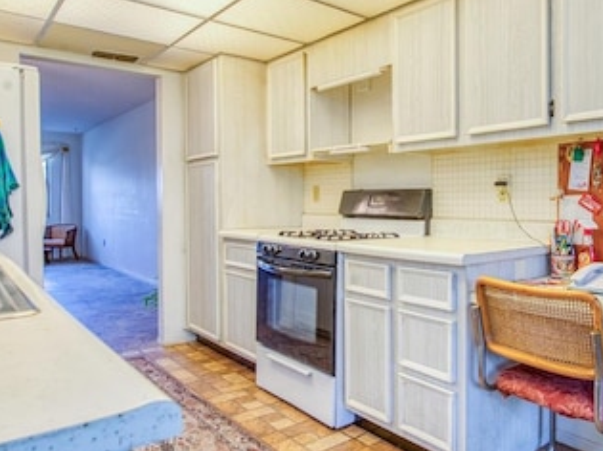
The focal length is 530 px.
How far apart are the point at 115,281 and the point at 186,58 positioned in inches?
186

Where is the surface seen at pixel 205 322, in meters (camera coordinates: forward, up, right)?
(4.30, -0.72, -0.67)

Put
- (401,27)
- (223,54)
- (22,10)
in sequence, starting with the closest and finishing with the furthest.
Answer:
(401,27) < (22,10) < (223,54)

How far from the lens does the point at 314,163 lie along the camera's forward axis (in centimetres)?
418

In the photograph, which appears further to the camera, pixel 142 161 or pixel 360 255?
pixel 142 161

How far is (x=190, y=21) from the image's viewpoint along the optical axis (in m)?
3.36

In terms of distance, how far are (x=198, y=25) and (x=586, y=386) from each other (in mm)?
2942

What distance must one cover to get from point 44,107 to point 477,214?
23.0ft

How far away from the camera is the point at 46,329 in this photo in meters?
1.10

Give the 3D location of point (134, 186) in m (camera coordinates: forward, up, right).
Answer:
(8.23, 0.57, -2.23)

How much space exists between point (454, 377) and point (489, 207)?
0.99 meters

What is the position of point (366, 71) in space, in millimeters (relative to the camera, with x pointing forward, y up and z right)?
(3132, 918, 398)

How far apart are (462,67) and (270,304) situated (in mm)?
1716

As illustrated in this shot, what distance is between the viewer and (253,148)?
4.17m

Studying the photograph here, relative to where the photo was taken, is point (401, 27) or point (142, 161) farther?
point (142, 161)

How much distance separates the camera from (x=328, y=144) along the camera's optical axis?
363cm

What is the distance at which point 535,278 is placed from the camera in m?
2.29

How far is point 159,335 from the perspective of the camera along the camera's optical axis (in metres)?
4.63

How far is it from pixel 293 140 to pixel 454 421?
231cm

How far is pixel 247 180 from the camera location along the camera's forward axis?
4.13m

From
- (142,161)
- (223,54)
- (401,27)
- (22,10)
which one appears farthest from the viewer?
(142,161)

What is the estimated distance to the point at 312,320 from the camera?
2846mm
